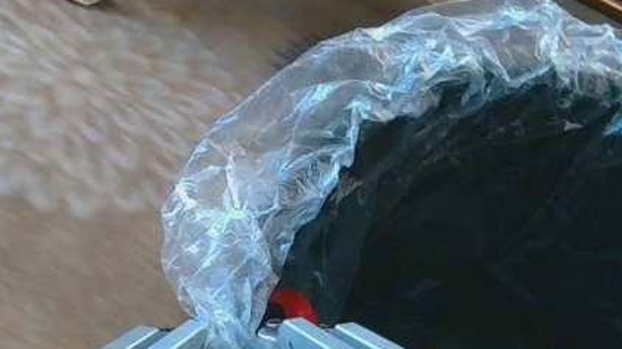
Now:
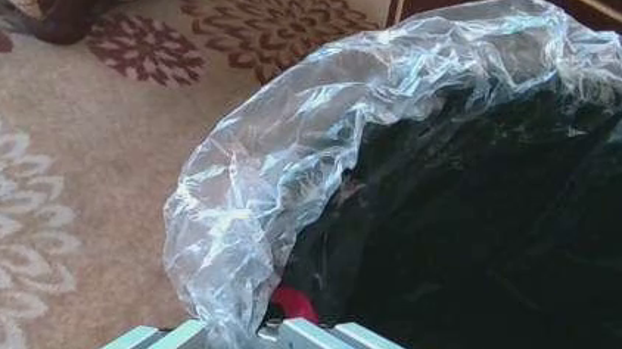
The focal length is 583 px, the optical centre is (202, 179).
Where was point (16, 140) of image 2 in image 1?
out of view
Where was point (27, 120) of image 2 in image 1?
out of view
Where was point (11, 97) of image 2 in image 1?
out of view
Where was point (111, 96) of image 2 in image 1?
out of view
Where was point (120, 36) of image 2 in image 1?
out of view
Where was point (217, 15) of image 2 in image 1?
out of view
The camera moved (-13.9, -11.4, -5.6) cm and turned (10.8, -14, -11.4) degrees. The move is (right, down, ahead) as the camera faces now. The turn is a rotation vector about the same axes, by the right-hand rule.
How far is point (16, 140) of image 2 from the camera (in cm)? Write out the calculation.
Same point in image 1: out of view, so can't triangulate
Estimated depth ≈ 78.1 cm
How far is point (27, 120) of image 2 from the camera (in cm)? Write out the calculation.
Same point in image 1: out of view, so can't triangulate
Estimated depth ≈ 81.8 cm
